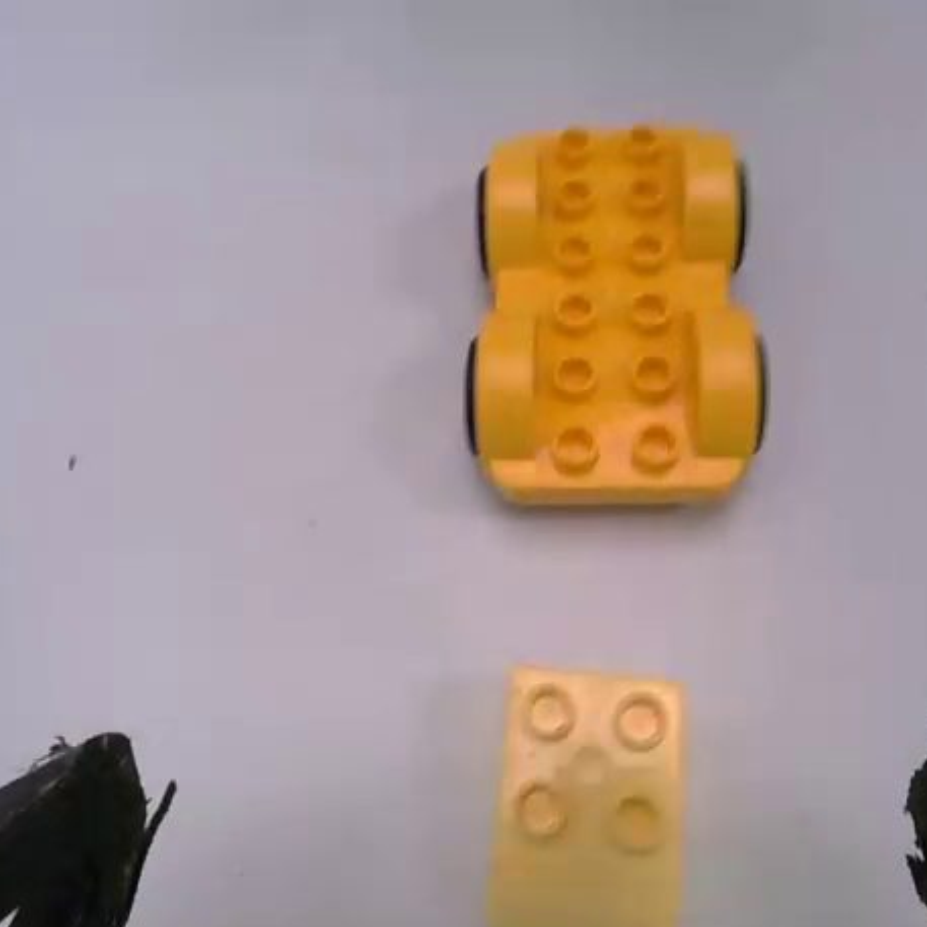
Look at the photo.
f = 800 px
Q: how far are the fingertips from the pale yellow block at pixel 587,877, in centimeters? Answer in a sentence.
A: The straight-line distance between the gripper tips and the pale yellow block at pixel 587,877 is 4.9 cm.
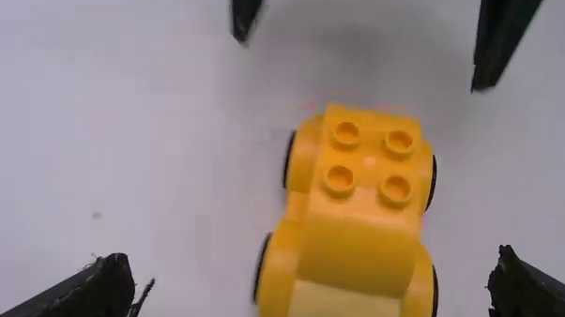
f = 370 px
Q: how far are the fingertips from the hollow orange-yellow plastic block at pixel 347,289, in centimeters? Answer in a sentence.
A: The straight-line distance between the gripper tips and the hollow orange-yellow plastic block at pixel 347,289 is 2.3 cm.
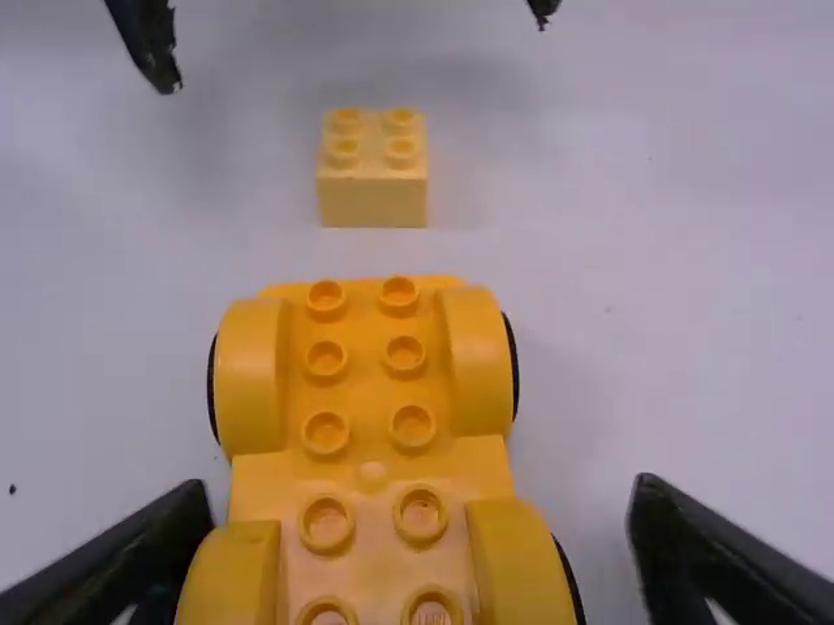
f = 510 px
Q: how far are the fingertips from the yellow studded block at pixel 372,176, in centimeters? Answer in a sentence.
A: The straight-line distance between the gripper tips and the yellow studded block at pixel 372,176 is 9.2 cm.
